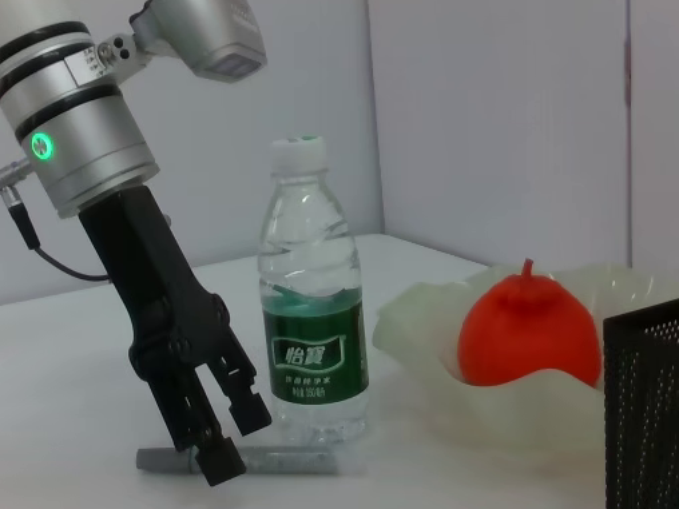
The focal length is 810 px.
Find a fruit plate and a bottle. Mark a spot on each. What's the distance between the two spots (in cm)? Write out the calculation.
Fruit plate: pixel (543, 412), depth ≈ 40.8 cm
Bottle: pixel (309, 266), depth ≈ 44.8 cm
Offset in the image plane ≈ 13.5 cm
Depth offset = 44.8 − 40.8 = 4.0 cm
Distance = √(offset in the image plane² + depth offset²) = √(13.5² + 4.0²) = 14.1 cm
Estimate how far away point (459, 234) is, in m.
0.860
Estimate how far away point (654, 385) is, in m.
0.303
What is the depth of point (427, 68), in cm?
85.4
